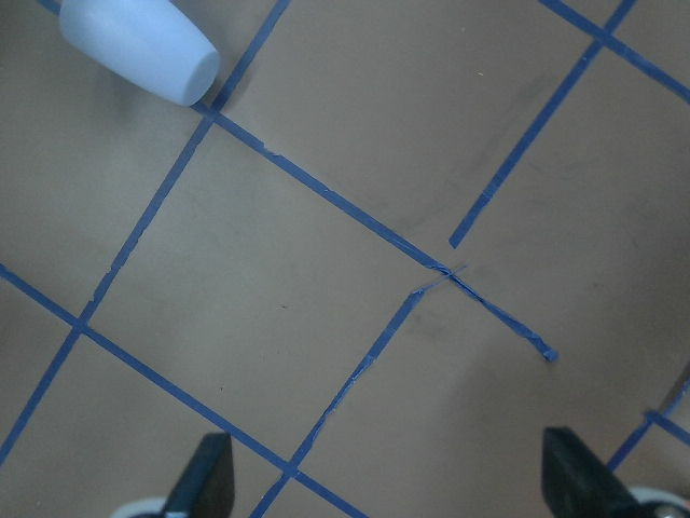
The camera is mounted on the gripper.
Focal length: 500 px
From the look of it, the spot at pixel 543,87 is 42.5 cm from the camera.
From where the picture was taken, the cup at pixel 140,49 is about 38.7 cm away.
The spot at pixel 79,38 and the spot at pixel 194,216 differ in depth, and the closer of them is the spot at pixel 79,38.
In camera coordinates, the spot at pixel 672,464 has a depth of 44.8 cm.
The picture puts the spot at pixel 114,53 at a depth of 39.0 cm.
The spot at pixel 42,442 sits 49.1 cm from the camera.
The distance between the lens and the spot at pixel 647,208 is 42.8 cm.
